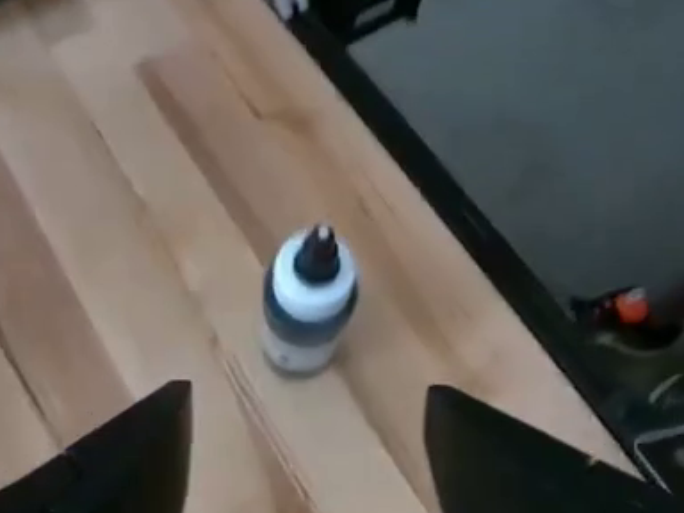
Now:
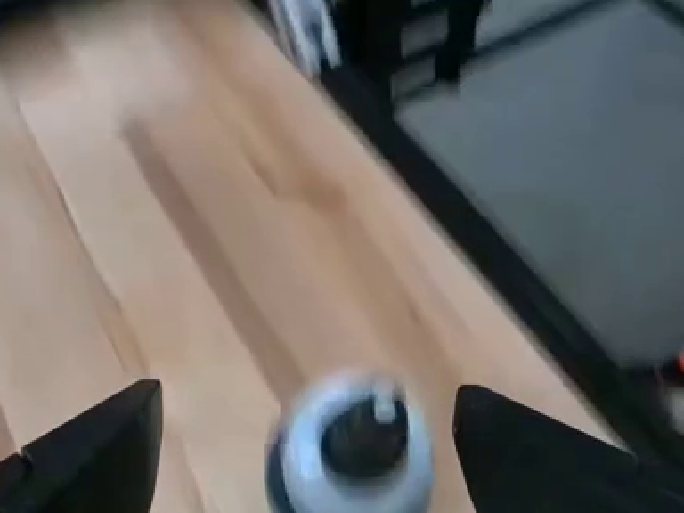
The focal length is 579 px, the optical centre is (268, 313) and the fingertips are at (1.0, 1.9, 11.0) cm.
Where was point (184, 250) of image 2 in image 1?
[191, 161]
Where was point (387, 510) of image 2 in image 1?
[334, 296]
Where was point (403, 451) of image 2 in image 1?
[340, 262]
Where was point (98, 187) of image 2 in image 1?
[122, 116]
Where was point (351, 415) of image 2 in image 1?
[312, 242]
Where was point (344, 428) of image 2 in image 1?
[309, 250]
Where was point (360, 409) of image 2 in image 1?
[312, 237]
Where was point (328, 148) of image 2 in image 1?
[300, 82]
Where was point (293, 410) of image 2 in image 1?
[273, 261]
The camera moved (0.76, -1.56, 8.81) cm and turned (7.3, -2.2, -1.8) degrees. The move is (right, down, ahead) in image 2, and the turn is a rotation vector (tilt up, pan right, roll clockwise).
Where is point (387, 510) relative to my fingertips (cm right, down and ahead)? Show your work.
In image 1: (334, 296)
Lens distortion: small
With the camera's turn undone = (334, 296) rotated by (-7.3, 2.2, 1.8) degrees = (356, 373)
Shift in y = 373 - 510 = -137 px
Pixels from centre = 373 - 313 = 60 px
Depth = (focal length × move down - pixels from centre × move ahead) / shift = (579 × (-1.56) - 60 × 8.81) / (-137) = (-903.24 - 528.6) / (-137) = -1431.84 / (-137) = 10.5 cm
Right of the camera = (x - centre x) × depth / focal length = (387 - 268) × 10.5 / 579 = 2.2 cm
Down from the camera = (y - centre y) × depth / focal length = (510 - 313) × 10.5 / 579 = 3.6 cm
From the fingertips = (right, down, depth) - fingertips = (2.2, 3.6, 10.5) - (1.0, 1.9, 11.0) = (1.2, 1.7, -0.5) cm
Would closing now pinch that exact spot? maybe
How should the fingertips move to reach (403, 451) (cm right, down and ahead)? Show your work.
In image 1: (340, 262)
Lens distortion: small
With the camera's turn undone = (340, 262) rotated by (-7.3, 2.2, 1.8) degrees = (363, 338)
Shift in y = 338 - 451 = -113 px
Pixels from centre = 338 - 313 = 25 px
Depth = (focal length × move down - pixels from centre × move ahead) / shift = (579 × (-1.56) - 25 × 8.81) / (-113) = (-903.24 - 220.25) / (-113) = -1123.49 / (-113) = 9.9 cm
Right of the camera = (x - centre x) × depth / focal length = (403 - 268) × 9.9 / 579 = 2.3 cm
Down from the camera = (y - centre y) × depth / focal length = (451 - 313) × 9.9 / 579 = 2.4 cm
From the fingertips = (right, down, depth) - fingertips = (2.3, 2.4, 9.9) - (1.0, 1.9, 11.0) = (1.3, 0.5, -1.1) cm
Would closing now pinch that exact spot? yes
